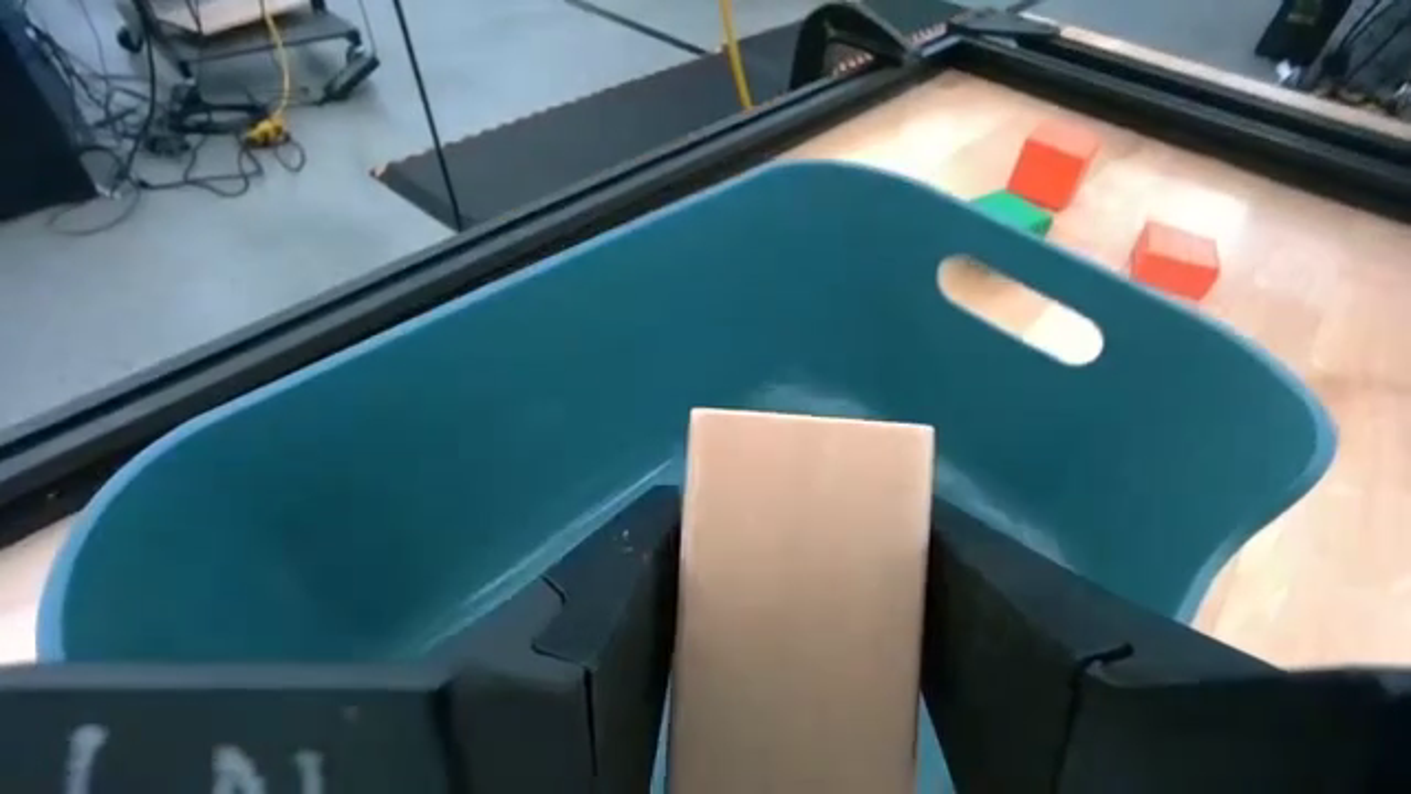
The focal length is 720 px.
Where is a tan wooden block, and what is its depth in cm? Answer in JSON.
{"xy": [805, 561], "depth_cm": 8.6}
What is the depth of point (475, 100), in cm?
251.0
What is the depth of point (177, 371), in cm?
21.2
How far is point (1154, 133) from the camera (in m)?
0.44
